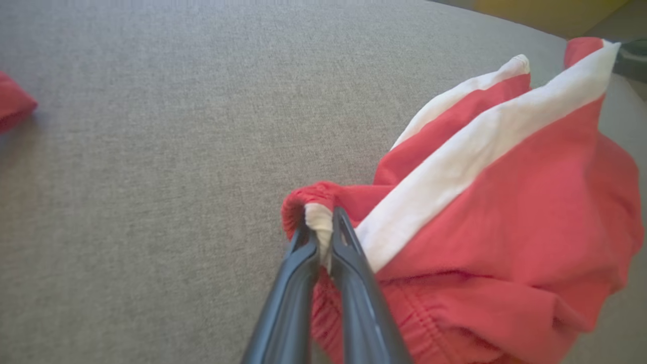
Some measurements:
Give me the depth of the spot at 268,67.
It's roughly 15.8 cm from the lens.

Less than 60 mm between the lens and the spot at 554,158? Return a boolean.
False

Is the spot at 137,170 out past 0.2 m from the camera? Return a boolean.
False

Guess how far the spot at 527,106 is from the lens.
About 14.0 cm.

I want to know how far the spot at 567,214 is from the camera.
The camera is 12.0 cm from the spot at 567,214.

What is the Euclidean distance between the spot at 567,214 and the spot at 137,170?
Straight line: 21.1 cm.

